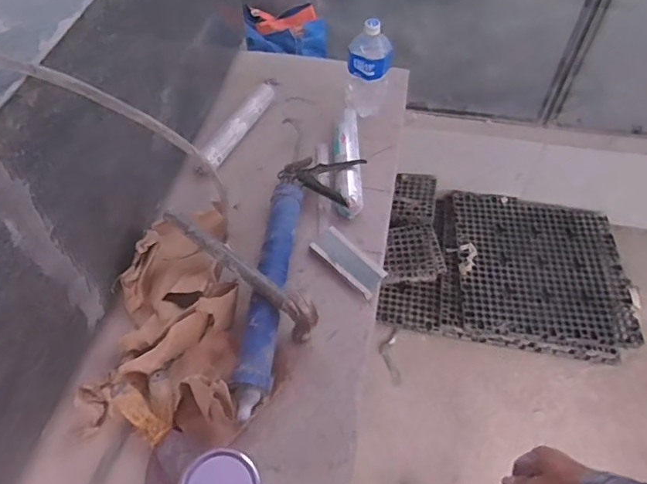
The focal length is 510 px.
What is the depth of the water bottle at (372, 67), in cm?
104.9
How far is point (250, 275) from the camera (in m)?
0.812
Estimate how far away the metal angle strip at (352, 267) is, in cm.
88.9
